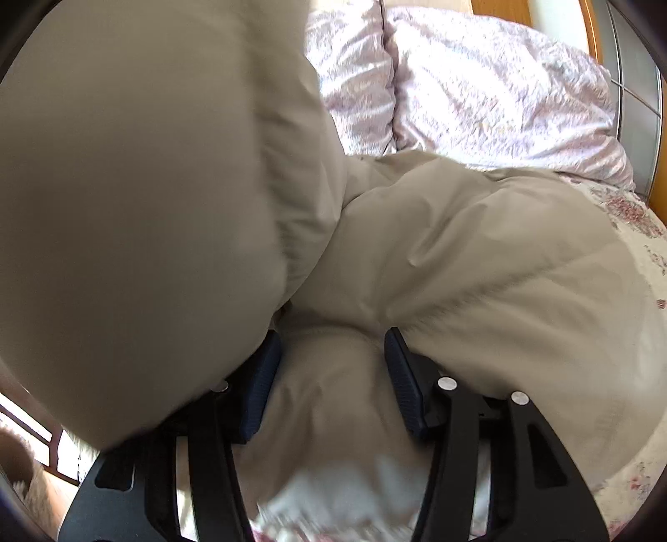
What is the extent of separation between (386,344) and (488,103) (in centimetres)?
43.0

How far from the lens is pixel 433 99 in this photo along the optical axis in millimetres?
330

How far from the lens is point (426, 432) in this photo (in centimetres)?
6.2

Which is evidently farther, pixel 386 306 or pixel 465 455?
pixel 386 306

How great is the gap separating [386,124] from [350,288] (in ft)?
1.203

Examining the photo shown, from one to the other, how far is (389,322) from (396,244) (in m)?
0.036

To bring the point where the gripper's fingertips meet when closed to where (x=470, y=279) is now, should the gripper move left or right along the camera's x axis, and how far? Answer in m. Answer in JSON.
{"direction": "right", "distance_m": 0.061}

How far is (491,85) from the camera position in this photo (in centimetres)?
27.6

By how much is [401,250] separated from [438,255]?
0.018 metres

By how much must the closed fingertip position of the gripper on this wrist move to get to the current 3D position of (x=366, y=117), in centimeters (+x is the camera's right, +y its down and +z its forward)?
(5.3, -28.4, 23.0)

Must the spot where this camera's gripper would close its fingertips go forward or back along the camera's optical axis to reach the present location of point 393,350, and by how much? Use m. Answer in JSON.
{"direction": "back", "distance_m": 0.031}

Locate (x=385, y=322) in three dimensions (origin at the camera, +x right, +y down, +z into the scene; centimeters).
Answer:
(2.4, 2.3, 11.4)

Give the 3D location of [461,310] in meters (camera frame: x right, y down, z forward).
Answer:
(0.057, 0.017, 0.103)

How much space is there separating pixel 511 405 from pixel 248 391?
0.086 m

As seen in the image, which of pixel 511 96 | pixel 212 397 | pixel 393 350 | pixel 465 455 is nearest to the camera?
pixel 465 455

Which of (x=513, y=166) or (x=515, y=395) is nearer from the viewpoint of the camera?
(x=515, y=395)

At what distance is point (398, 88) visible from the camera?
1.199 feet

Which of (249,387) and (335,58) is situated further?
(335,58)

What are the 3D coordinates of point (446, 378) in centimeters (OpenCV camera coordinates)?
(3.8, 3.6, 7.5)

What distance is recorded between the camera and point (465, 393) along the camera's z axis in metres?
0.067

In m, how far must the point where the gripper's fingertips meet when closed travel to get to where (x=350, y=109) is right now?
0.379

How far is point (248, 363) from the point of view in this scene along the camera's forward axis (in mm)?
89

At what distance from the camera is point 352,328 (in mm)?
115

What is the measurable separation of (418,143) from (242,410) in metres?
0.431

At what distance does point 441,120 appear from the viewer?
1.119 feet

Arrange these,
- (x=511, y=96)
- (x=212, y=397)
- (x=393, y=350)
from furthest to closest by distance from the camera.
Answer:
(x=511, y=96) > (x=393, y=350) > (x=212, y=397)

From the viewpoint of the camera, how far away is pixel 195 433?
52 millimetres
